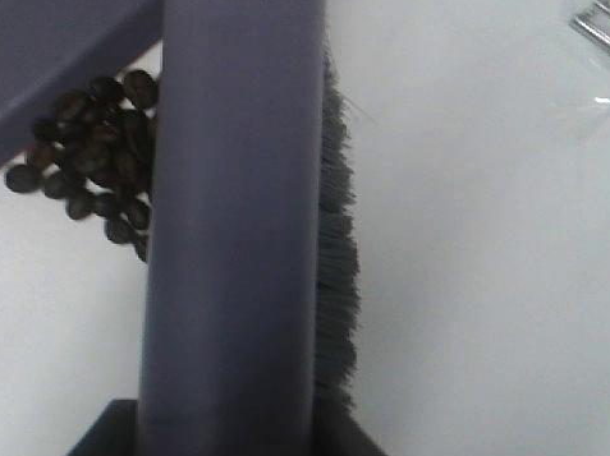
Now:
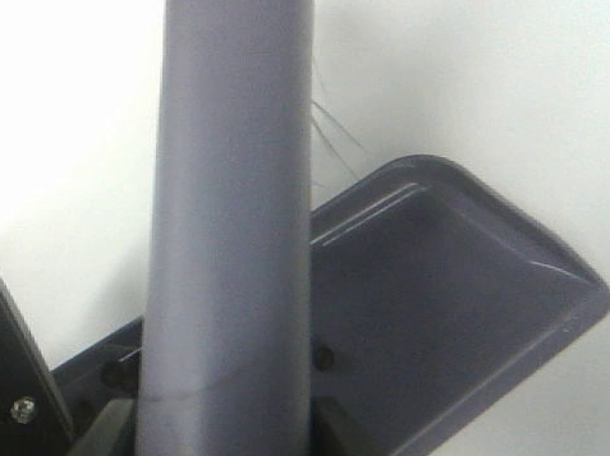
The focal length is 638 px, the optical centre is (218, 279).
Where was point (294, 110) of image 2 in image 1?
moved
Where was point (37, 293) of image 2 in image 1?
out of view
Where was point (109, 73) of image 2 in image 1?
out of view
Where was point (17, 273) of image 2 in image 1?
out of view
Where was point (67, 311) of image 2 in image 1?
out of view
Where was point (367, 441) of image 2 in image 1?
on the gripper
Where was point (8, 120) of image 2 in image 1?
out of view
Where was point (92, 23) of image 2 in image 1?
out of view
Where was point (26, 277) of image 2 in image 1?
out of view
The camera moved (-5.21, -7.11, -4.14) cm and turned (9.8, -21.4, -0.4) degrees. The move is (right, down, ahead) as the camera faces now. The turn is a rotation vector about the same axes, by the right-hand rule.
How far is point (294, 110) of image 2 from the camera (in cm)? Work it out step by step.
Same point in image 1: it moved, so can't triangulate
Estimated depth ≈ 11.0 cm
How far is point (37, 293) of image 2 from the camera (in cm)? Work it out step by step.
Same point in image 1: out of view, so can't triangulate
Estimated depth ≈ 28.6 cm
